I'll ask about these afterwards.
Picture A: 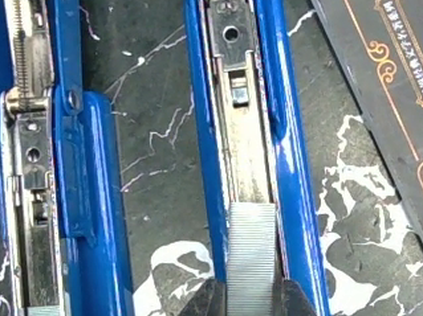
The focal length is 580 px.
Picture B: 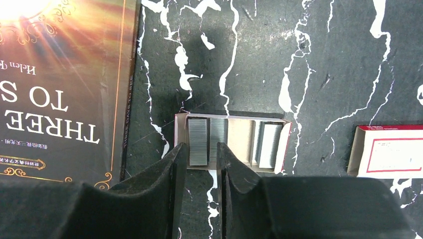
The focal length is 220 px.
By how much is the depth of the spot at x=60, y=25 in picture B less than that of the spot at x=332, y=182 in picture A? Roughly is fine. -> 6 centimetres
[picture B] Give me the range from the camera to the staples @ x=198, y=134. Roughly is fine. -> Around 15 centimetres
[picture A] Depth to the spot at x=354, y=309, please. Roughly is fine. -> Around 18 centimetres
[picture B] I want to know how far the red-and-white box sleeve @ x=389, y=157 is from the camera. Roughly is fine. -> Around 15 centimetres
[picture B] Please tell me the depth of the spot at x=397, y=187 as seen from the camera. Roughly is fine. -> Around 18 centimetres
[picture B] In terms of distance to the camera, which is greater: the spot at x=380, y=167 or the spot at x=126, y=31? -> The spot at x=380, y=167
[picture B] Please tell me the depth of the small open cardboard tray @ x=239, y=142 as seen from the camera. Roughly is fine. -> Around 16 centimetres
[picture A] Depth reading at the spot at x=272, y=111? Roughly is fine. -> Around 17 centimetres
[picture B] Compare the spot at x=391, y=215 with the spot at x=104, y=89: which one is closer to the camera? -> The spot at x=391, y=215
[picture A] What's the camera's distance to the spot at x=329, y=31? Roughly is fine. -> Around 18 centimetres
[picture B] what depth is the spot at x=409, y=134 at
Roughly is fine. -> Around 15 centimetres
